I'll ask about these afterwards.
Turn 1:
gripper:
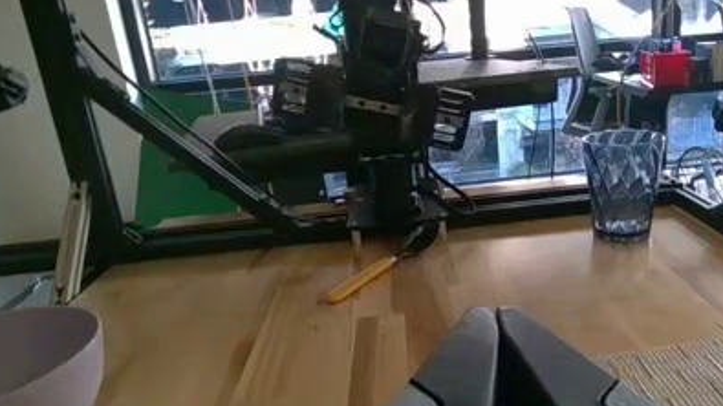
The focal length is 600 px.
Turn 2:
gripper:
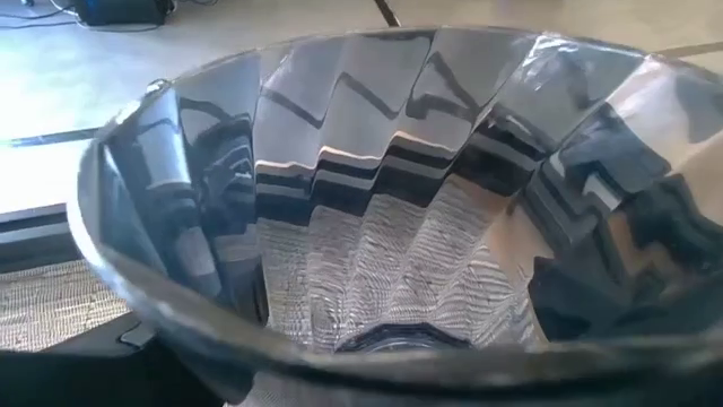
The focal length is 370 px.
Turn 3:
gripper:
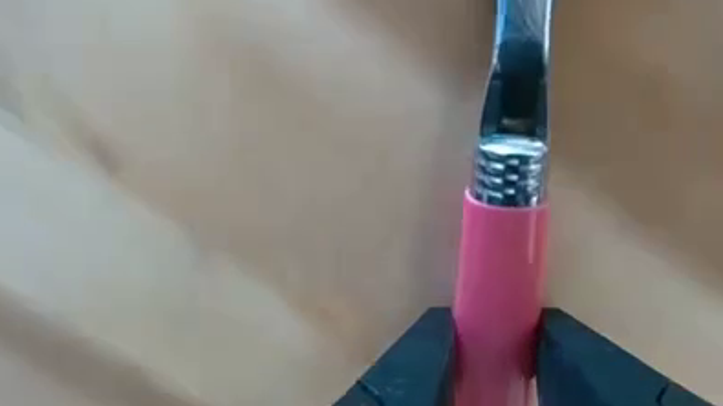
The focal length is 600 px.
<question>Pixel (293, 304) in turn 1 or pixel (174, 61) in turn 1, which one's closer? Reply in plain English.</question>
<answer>Depth-wise, of pixel (174, 61) in turn 1 and pixel (293, 304) in turn 1, the nearer is pixel (293, 304) in turn 1.</answer>
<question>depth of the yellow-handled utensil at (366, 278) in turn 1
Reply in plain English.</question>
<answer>Along the camera's viewing axis, the yellow-handled utensil at (366, 278) in turn 1 is 62 cm out.</answer>
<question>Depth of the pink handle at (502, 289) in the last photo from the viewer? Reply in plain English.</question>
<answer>The pink handle at (502, 289) in the last photo lies at roughly 9 cm from the camera.</answer>
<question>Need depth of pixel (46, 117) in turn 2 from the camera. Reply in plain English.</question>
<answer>From where the picture was taken, pixel (46, 117) in turn 2 is about 161 cm away.</answer>
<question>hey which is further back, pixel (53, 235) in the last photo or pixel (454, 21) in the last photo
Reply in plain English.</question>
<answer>Of pixel (53, 235) in the last photo and pixel (454, 21) in the last photo, the more remote from the camera is pixel (53, 235) in the last photo.</answer>
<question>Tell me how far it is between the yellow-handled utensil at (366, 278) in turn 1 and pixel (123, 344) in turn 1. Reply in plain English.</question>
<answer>The yellow-handled utensil at (366, 278) in turn 1 and pixel (123, 344) in turn 1 are 23 cm apart.</answer>
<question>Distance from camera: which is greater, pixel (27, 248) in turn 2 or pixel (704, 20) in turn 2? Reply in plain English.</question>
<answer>Between pixel (27, 248) in turn 2 and pixel (704, 20) in turn 2, the greater distance from the camera belongs to pixel (704, 20) in turn 2.</answer>
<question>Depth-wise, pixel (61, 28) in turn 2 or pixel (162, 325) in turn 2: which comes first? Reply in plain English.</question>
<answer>Looking at pixel (61, 28) in turn 2 and pixel (162, 325) in turn 2, the camera sits closer to pixel (162, 325) in turn 2.</answer>
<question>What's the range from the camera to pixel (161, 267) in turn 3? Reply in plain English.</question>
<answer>Looking through the camera, pixel (161, 267) in turn 3 is about 12 cm away.</answer>
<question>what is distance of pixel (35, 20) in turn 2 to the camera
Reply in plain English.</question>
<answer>The estimated depth of pixel (35, 20) in turn 2 from the camera is 216 cm.</answer>
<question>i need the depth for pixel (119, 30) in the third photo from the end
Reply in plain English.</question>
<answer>The camera is separated from pixel (119, 30) in the third photo from the end by 346 cm.</answer>
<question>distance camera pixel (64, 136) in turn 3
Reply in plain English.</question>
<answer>The scene depth at pixel (64, 136) in turn 3 is 11 cm.</answer>
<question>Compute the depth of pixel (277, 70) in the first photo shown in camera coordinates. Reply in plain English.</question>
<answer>The camera is separated from pixel (277, 70) in the first photo shown by 57 cm.</answer>
